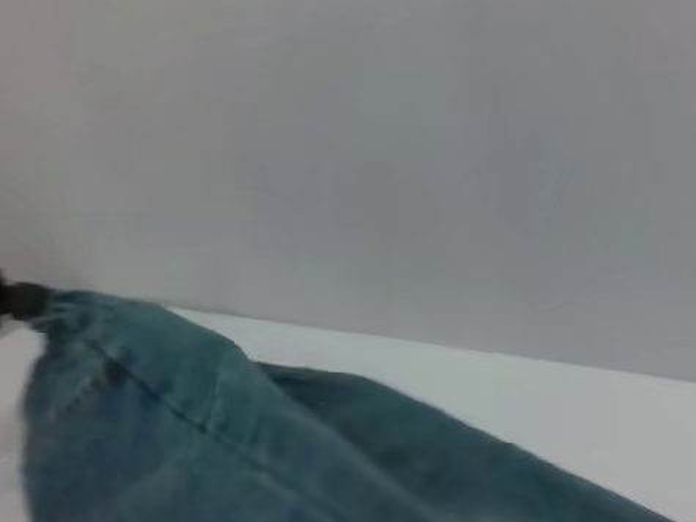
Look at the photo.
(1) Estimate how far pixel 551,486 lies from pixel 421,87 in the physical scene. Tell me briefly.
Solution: It comes to 24.5 cm.
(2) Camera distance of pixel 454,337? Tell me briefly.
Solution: Pixel 454,337 sits about 62.6 cm away.
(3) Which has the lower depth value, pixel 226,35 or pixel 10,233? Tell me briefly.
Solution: It looks like pixel 226,35 is nearer.
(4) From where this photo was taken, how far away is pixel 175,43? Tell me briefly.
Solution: The camera is 69.1 cm from pixel 175,43.
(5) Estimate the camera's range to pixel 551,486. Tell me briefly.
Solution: 44.5 cm from the camera.
